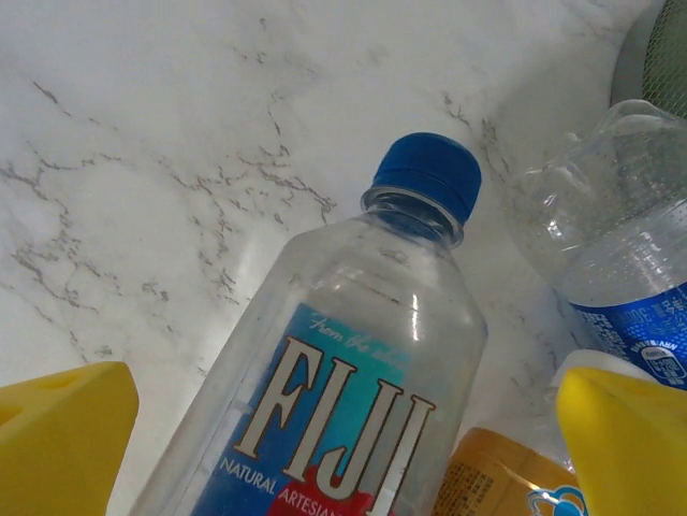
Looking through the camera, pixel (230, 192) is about 137 mm away.
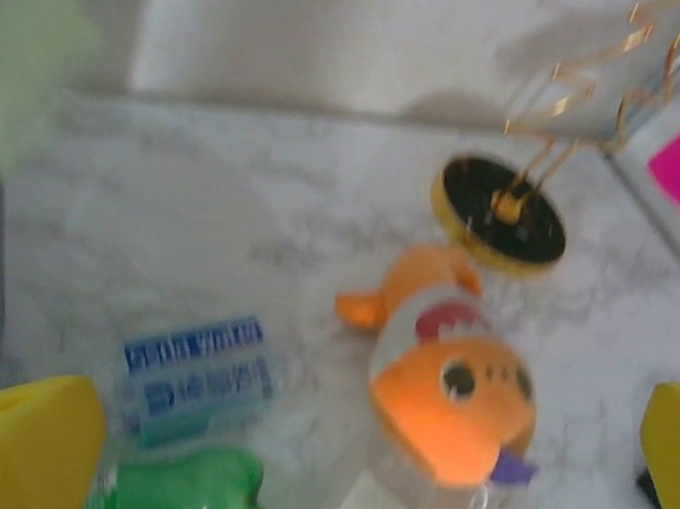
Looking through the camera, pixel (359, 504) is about 285 mm away.
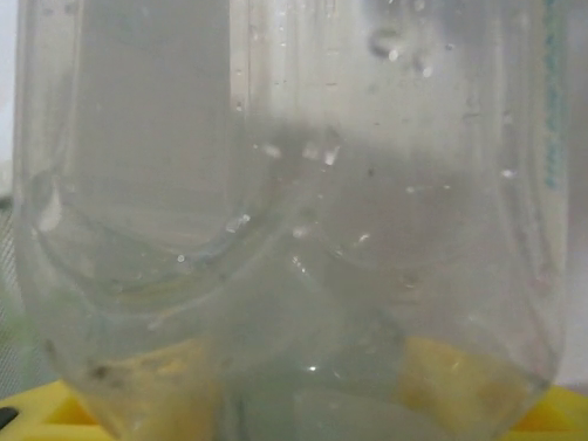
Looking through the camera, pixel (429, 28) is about 277 mm away.
